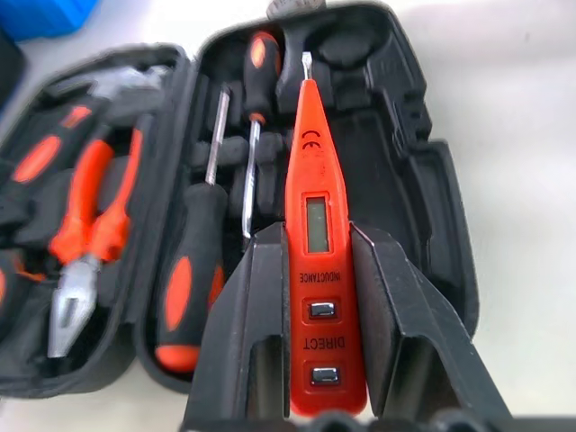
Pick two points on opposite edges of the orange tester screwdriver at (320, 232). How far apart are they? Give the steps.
Real size ≈ 1.5 cm
Opposite edges: (287, 234), (348, 232)
Size in pixels = √((348 - 287)² + (234 - 232)²) = 61 px
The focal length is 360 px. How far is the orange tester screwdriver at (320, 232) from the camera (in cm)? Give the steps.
Depth = focal length × real size / size in pixels = 360 × 1.5 / 61 = 8.9 cm
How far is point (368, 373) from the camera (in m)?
0.075
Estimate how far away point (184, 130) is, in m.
0.212
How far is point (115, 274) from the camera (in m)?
0.176
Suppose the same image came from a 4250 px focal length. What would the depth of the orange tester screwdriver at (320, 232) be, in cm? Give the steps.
Depth = focal length × real size / size in pixels = 4250 × 1.5 / 61 = 104.5 cm
